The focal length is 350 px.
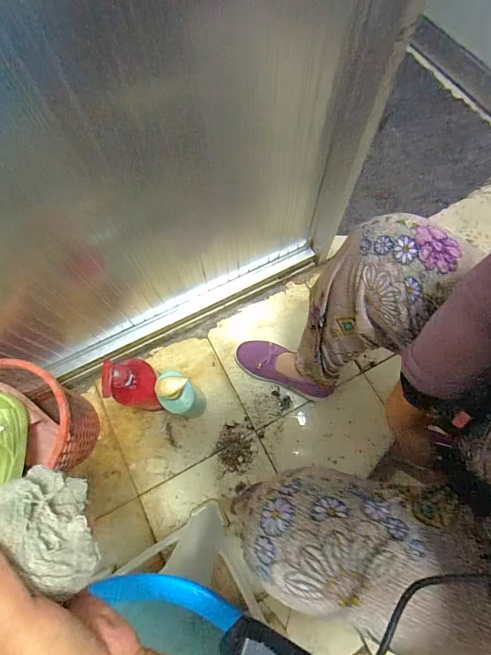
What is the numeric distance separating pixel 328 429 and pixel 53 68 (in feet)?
2.71

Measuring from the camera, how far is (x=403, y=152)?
1030 mm

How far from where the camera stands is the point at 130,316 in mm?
805

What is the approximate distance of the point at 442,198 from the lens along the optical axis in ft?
3.23

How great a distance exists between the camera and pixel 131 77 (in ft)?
1.64

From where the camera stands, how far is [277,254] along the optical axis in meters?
0.88

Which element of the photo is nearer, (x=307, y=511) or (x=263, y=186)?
(x=307, y=511)

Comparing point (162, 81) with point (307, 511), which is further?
point (162, 81)

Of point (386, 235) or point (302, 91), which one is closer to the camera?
point (386, 235)

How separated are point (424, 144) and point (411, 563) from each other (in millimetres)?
1120

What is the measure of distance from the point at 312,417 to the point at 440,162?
0.84 meters

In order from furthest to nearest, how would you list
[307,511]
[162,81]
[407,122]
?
[407,122]
[162,81]
[307,511]

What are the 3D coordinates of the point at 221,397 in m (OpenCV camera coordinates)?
(-0.059, 0.171, 0.843)

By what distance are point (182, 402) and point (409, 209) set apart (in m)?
0.83

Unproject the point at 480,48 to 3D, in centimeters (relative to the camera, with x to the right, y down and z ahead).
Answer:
(59.3, -70.2, 86.9)

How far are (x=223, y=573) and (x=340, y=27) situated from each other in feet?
3.21

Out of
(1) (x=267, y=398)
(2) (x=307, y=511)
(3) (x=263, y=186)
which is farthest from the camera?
(1) (x=267, y=398)

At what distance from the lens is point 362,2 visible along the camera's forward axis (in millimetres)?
442

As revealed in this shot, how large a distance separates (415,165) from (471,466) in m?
0.92

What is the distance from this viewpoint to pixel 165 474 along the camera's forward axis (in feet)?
2.62

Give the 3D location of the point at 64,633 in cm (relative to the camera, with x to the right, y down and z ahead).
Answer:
(-9.7, 16.4, 18.5)

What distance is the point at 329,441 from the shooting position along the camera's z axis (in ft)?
2.67

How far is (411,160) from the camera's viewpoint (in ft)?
3.35
